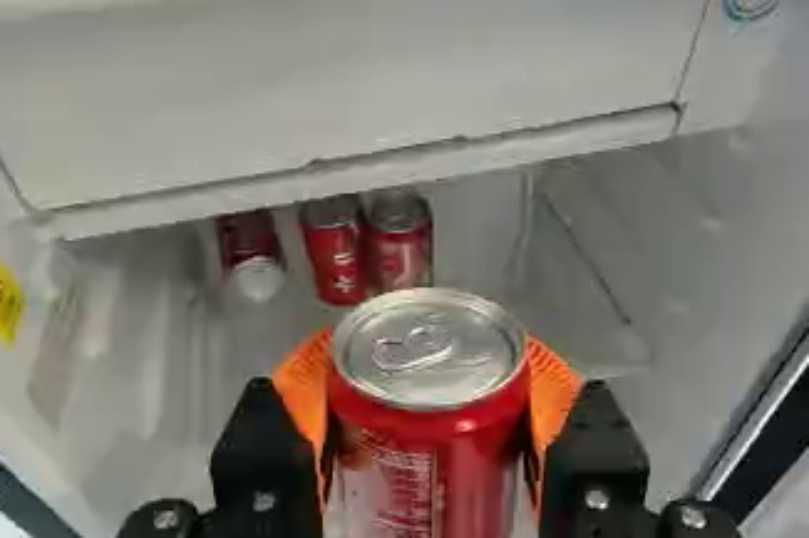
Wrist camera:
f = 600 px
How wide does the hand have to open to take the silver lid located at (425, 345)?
That'd be about 5.3 cm.
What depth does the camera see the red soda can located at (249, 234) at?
Maybe 56.5 cm.
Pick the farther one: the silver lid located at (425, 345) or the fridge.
The fridge, by depth.
